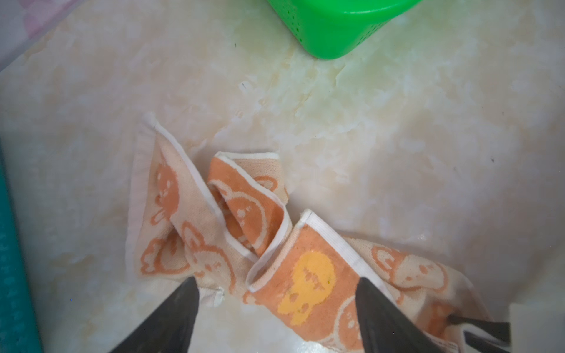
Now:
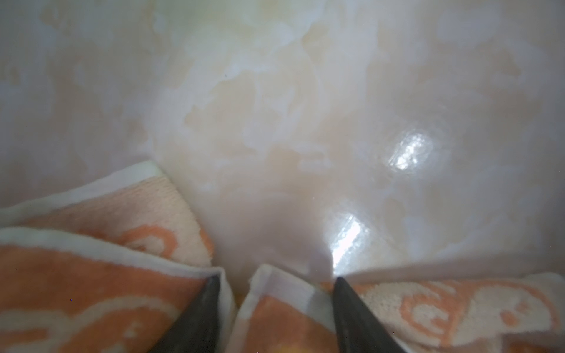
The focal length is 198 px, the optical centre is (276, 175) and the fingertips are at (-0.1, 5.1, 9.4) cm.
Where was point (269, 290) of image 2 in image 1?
[308, 221]
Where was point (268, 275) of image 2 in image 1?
[309, 214]
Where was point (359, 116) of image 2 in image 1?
[365, 166]
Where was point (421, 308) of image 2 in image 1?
[381, 251]
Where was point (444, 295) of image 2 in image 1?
[393, 250]
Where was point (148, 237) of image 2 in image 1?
[267, 180]
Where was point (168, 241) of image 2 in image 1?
[274, 184]
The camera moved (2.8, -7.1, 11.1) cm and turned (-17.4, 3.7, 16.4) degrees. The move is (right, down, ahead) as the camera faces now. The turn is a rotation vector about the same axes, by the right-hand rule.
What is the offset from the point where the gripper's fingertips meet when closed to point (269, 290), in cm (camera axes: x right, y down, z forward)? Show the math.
Match in image 1: (308, 221)
Lens distortion: small
Without the rotation = (308, 221) rotated by (17.4, -3.7, -16.4) degrees = (298, 152)
Disparity in y = 152 - 290 = -138 px
Pixels from centre = 152 - 175 = -23 px
Depth = (focal length * move down - pixels from centre * move ahead) / disparity = (198 * (-7.1) - (-23) * 11.1) / (-138) = (-1405.8 - (-255.3)) / (-138) = -1150.5 / (-138) = 8.3 cm
Right of the camera ≈ -0.3 cm
Down from the camera ≈ 4.5 cm
Offset = (right, down, depth) - fingertips = (-0.3, 4.5, 8.3) - (-0.1, 5.1, 9.4) = (-0.2, -0.6, -1.1) cm
Between the fingers? yes
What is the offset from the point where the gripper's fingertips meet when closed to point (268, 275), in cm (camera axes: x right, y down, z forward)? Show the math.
Match in image 1: (309, 214)
Lens distortion: small
Without the rotation = (309, 214) rotated by (17.4, -3.7, -16.4) degrees = (297, 145)
Disparity in y = 145 - 275 = -130 px
Pixels from centre = 145 - 175 = -30 px
Depth = (focal length * move down - pixels from centre * move ahead) / disparity = (198 * (-7.1) - (-30) * 11.1) / (-130) = (-1405.8 - (-333)) / (-130) = -1072.8 / (-130) = 8.3 cm
Right of the camera ≈ -0.3 cm
Down from the camera ≈ 3.9 cm
Offset = (right, down, depth) - fingertips = (-0.3, 3.9, 8.3) - (-0.1, 5.1, 9.4) = (-0.2, -1.2, -1.1) cm
Between the fingers? maybe
